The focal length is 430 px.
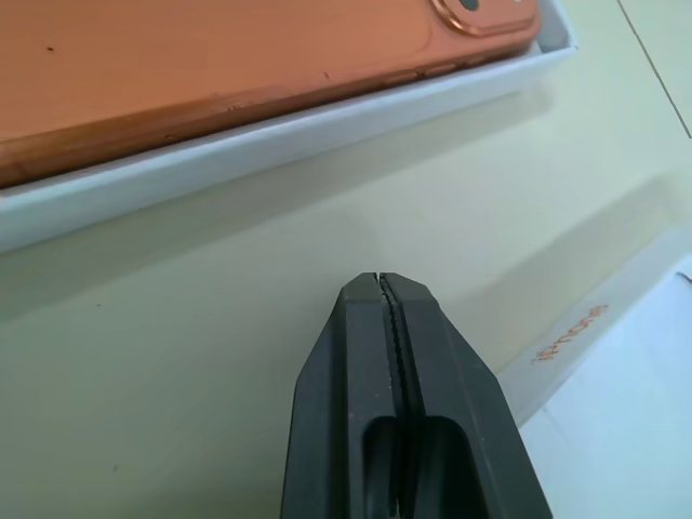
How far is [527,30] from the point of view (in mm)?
124

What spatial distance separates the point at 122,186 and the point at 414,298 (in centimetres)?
5.7

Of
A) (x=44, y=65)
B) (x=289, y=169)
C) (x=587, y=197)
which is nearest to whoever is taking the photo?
(x=44, y=65)

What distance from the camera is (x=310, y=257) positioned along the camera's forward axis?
10.3 cm

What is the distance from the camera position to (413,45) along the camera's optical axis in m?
0.106

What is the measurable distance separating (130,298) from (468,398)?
69mm

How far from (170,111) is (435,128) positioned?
7.6cm

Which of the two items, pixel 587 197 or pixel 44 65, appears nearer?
pixel 44 65

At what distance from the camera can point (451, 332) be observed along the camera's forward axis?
71mm

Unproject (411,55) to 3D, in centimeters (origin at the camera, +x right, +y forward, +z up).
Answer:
(1.8, 10.6, 5.1)

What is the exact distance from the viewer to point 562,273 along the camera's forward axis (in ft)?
0.407

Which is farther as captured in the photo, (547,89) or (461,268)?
(547,89)

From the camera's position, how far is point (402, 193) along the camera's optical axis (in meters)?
0.117

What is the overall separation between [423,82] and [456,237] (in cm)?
4.3

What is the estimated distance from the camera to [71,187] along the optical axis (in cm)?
7.3

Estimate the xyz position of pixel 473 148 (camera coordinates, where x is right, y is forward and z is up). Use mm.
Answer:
(41, 133, 35)

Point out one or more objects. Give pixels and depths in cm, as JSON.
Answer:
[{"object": "box wall", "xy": [271, 142], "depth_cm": 9.3}]

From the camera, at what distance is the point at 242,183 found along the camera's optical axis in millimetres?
99
